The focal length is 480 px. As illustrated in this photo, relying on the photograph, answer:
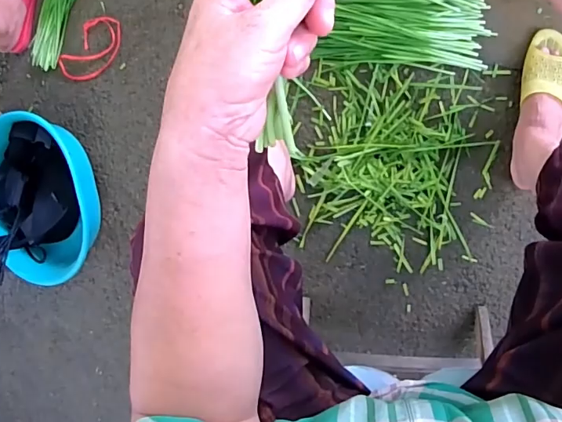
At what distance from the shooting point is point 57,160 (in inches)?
32.95

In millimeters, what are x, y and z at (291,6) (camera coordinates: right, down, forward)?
(3, -104, 231)

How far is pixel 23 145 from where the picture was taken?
0.835 meters

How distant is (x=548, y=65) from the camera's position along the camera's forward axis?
64.7 cm

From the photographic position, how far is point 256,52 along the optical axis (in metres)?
0.227

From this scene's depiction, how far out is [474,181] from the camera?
75.5 cm

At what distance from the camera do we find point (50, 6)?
32.45 inches

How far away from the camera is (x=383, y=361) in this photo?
2.503 ft

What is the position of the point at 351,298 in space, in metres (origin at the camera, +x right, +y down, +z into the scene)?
(0.121, 0.159, 0.851)

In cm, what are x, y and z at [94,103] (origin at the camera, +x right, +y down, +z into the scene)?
(-36.2, -18.7, 85.9)

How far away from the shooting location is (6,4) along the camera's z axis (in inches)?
30.67

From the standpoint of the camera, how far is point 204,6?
0.786ft
